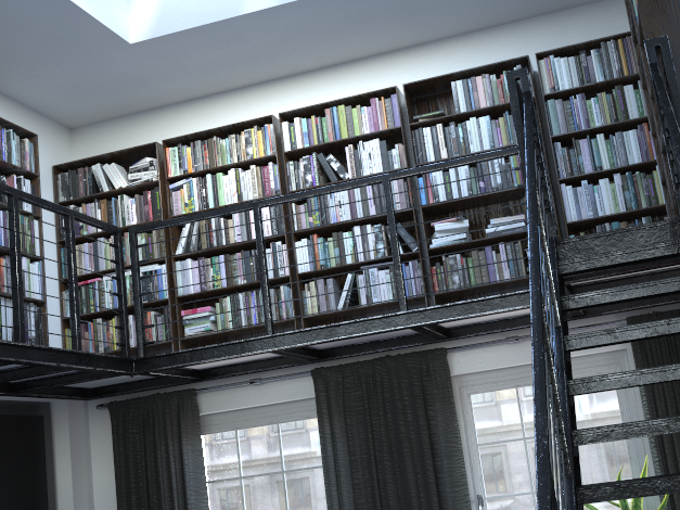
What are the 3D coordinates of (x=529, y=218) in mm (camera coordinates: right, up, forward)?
(676, 130, 3394)

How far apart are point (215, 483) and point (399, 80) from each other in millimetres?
3118

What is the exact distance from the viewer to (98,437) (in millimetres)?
7022

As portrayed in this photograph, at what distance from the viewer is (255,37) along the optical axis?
251 inches

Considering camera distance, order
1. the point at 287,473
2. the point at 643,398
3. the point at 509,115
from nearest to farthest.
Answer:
the point at 643,398
the point at 509,115
the point at 287,473

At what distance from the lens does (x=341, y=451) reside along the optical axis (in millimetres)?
6308

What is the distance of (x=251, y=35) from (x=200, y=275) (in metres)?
1.66

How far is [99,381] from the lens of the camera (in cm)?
671

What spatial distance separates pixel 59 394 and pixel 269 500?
161 centimetres

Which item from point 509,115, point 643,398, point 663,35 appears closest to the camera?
point 663,35

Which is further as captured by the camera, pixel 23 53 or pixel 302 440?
pixel 302 440

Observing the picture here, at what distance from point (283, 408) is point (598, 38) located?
3318 mm

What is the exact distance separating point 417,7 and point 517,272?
1.83 metres

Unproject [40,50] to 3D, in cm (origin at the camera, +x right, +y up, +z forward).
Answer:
(-190, 130, 622)

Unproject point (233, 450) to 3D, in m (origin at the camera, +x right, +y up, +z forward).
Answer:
(-0.75, -1.38, 6.83)

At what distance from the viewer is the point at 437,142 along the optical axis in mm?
6322

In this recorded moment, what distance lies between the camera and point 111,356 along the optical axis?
5.71m

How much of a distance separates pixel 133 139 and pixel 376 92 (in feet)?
6.61

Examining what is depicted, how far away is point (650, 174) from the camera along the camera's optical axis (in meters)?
6.08

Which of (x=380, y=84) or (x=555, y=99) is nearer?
(x=555, y=99)

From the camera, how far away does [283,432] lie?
6.73 metres

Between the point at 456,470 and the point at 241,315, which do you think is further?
the point at 241,315

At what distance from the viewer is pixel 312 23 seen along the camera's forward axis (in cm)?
626
